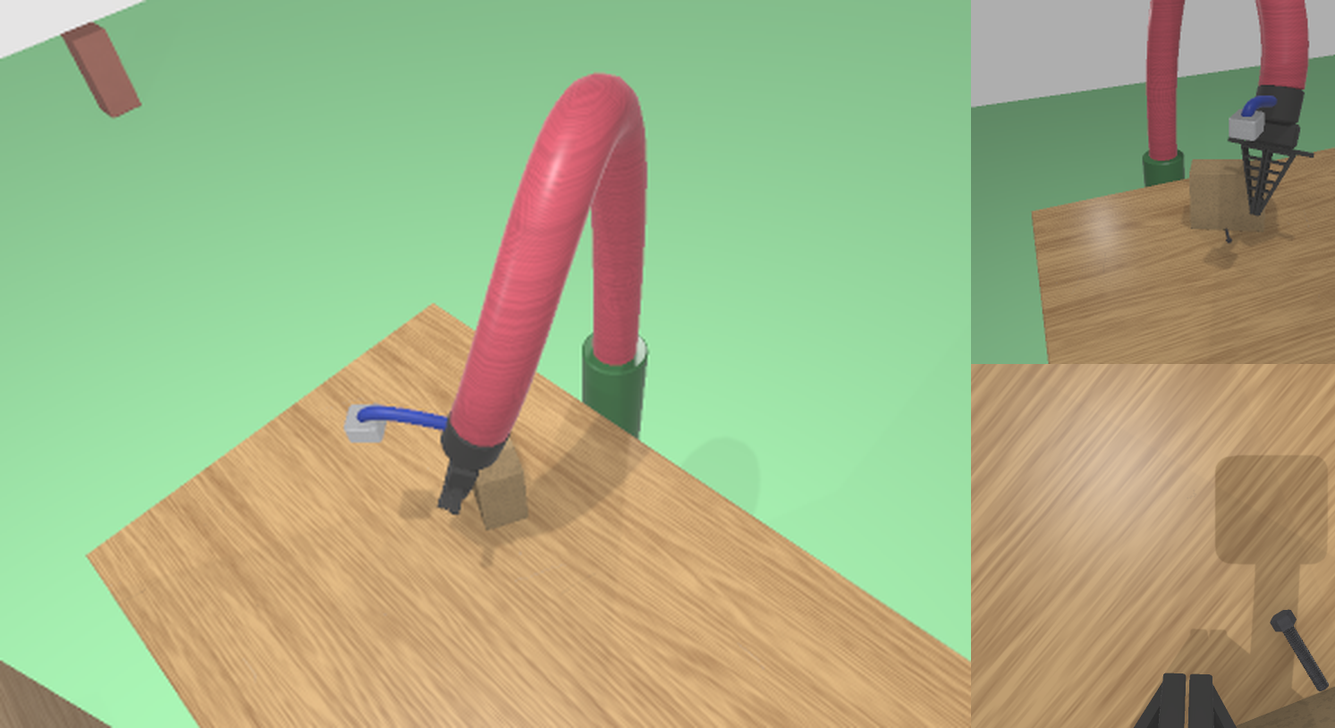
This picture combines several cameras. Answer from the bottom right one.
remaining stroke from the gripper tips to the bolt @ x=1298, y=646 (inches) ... 2
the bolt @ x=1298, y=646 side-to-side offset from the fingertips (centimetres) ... 4 to the right
